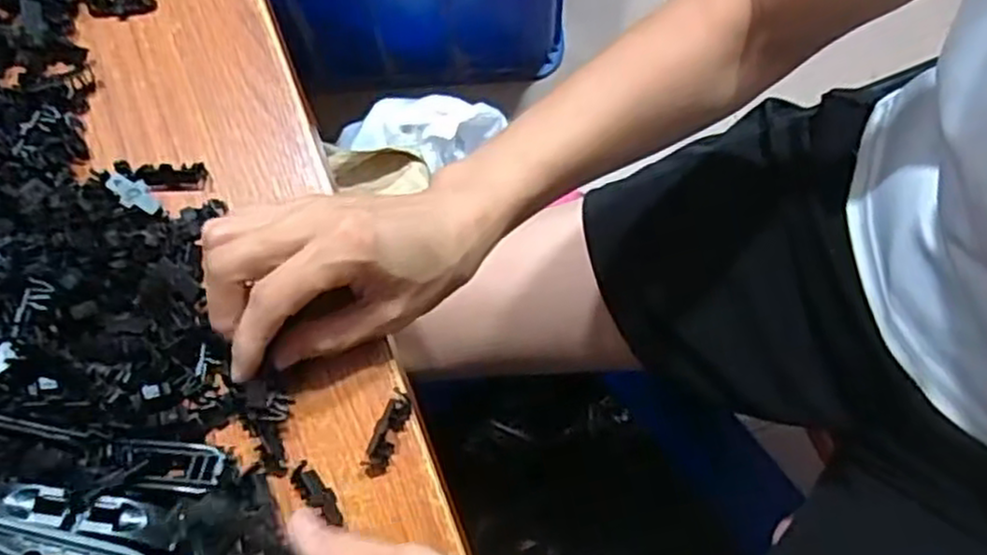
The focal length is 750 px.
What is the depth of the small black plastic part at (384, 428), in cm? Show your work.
Opposite edges: (405, 391), (368, 477)
True size ≈ 4.1 cm
Size in pixels = √((405 − 368)² + (477 − 391)²) = 94 px
Distance from the camera = focal length × true size ÷ size in pixels = 750 × 4.1 ÷ 94 = 32.7 cm
